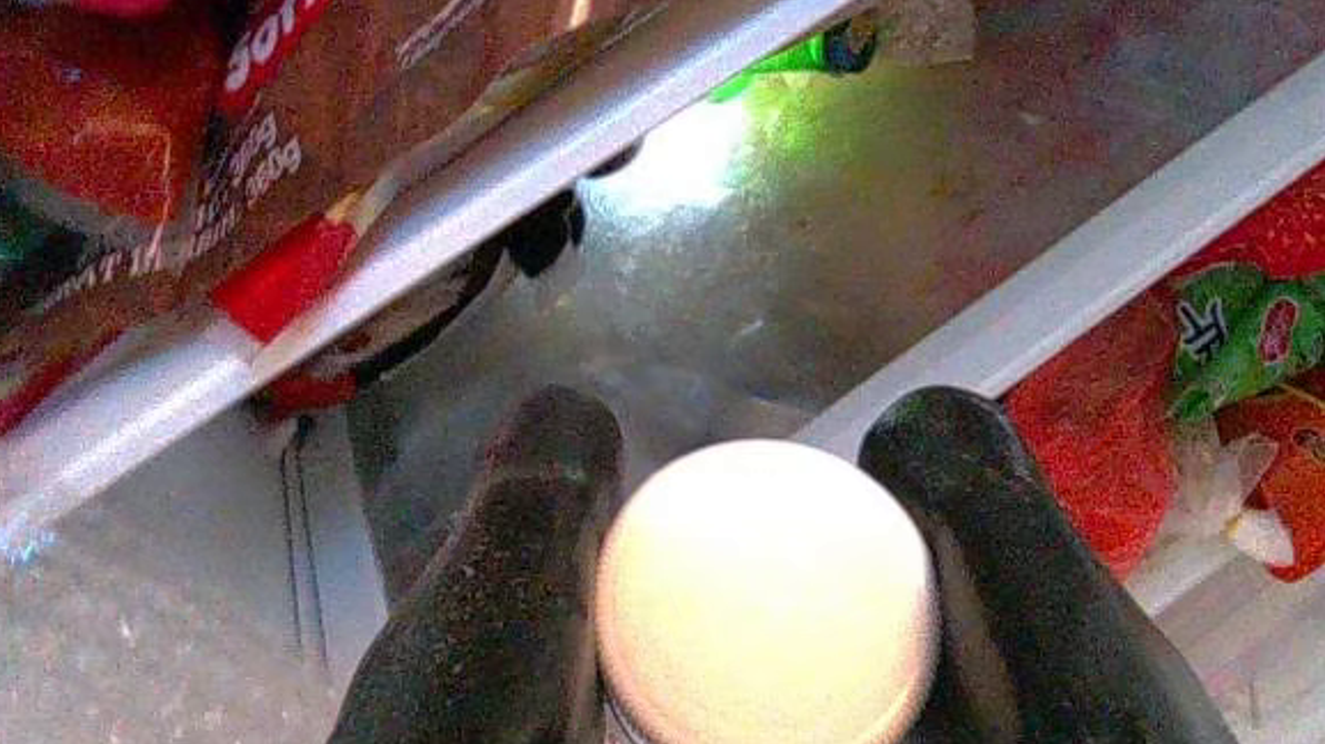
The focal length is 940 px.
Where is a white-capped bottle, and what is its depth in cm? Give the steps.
Position in the image: (765, 616)
Opposite edges: (609, 694), (926, 694)
Apparent size = 926 - 609 = 317 px
Physical size ~ 2.5 cm
Distance = focal length * physical size / apparent size = 940 * 2.5 / 317 = 7.4 cm
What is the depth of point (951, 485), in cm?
8.2
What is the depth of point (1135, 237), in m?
0.259
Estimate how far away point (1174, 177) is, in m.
0.267
